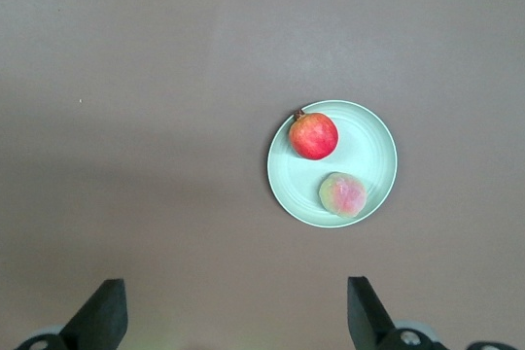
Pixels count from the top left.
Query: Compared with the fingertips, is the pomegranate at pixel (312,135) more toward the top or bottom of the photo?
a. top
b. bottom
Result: a.
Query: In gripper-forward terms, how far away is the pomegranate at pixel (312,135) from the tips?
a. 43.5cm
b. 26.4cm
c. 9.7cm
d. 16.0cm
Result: a.
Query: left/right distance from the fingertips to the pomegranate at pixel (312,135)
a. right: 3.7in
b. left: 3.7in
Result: a.
